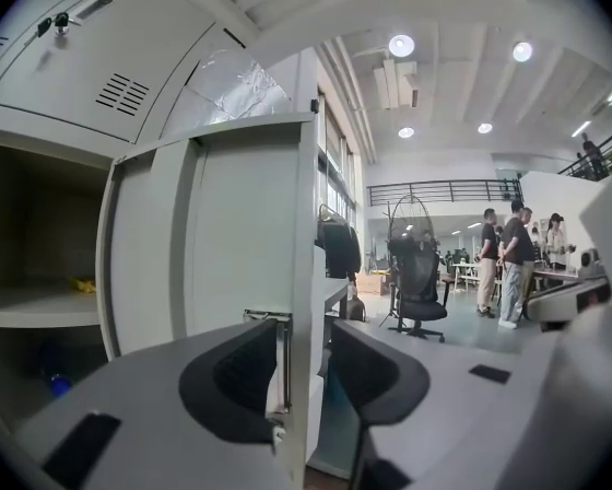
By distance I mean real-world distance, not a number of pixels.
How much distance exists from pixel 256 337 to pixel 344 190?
4.07 m

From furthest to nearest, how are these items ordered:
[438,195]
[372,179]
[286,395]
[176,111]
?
[372,179] → [438,195] → [176,111] → [286,395]

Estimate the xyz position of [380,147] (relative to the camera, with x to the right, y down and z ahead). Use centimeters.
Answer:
(274.1, -356.8, 519.3)

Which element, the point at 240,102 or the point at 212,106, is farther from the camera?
the point at 240,102

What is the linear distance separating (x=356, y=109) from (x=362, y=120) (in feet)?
1.45

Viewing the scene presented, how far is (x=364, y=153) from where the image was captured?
5.15 m

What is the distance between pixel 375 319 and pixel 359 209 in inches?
133.53

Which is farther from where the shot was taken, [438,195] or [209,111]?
[438,195]

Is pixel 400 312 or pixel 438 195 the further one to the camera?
pixel 438 195

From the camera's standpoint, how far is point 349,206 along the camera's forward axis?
432.6cm

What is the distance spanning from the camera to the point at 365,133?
14.191ft

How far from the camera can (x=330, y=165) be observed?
9.660ft

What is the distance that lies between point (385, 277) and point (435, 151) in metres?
4.68

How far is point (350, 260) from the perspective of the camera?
1772 mm

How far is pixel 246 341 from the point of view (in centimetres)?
8.3

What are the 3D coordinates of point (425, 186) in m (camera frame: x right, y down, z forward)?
(3.939, -1.911, 4.564)

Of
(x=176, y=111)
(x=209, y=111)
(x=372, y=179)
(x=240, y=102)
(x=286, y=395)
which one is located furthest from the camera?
(x=372, y=179)

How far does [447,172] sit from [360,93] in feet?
12.31

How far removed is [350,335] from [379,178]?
6320 millimetres

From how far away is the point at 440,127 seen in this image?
355.4 centimetres

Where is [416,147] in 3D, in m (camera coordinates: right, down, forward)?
(3.841, -3.368, 4.562)

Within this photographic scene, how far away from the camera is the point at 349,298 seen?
2.15 meters

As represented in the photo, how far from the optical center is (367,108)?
3680 millimetres
